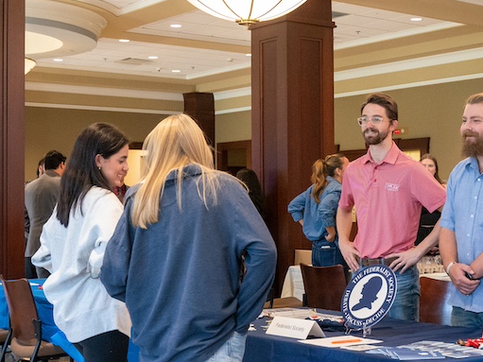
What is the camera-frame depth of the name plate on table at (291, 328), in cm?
360.2
